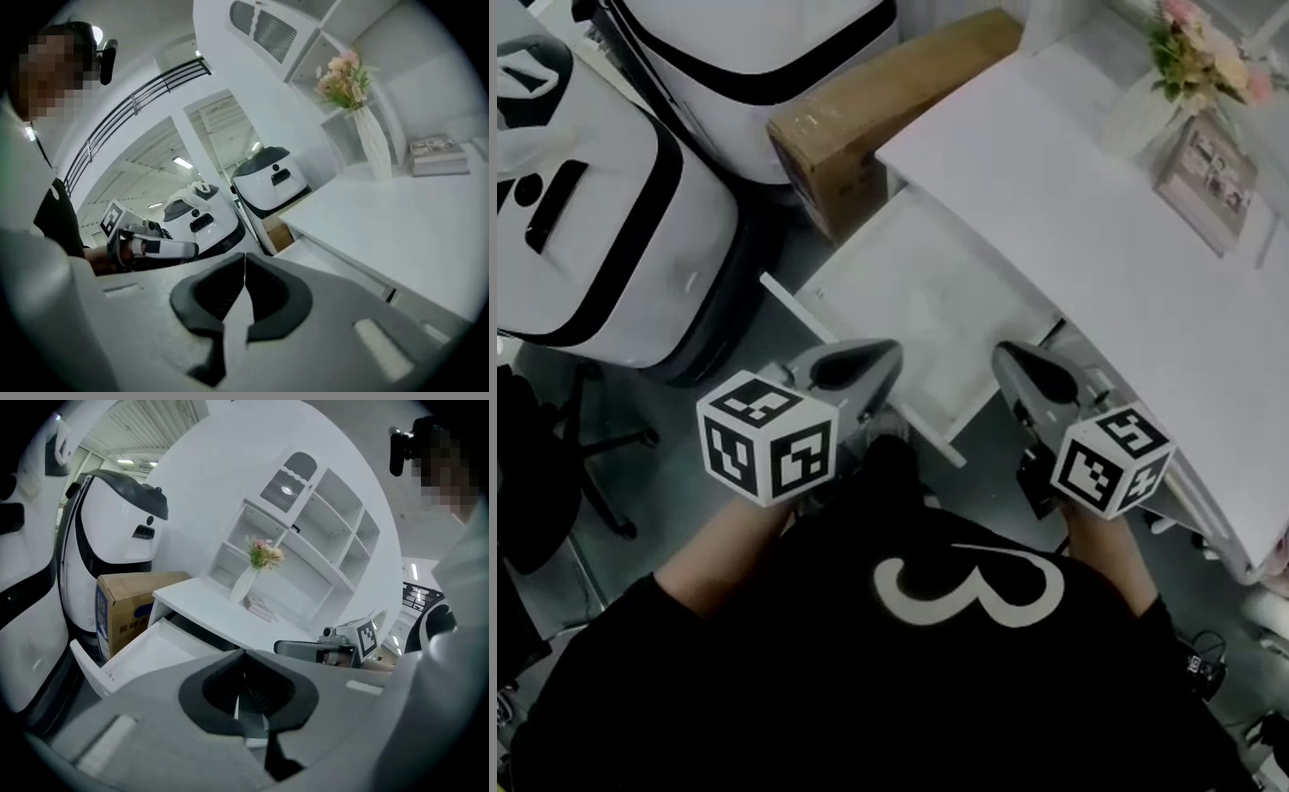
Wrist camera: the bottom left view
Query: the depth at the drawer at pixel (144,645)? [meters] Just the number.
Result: 0.295
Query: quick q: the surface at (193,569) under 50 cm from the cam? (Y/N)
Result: N.
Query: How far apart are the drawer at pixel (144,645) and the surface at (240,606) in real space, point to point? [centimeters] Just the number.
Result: 47.1
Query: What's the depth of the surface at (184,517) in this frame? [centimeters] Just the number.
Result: 80.0
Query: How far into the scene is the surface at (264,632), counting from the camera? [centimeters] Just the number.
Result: 51.0
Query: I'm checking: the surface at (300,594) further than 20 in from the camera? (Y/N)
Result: Y.
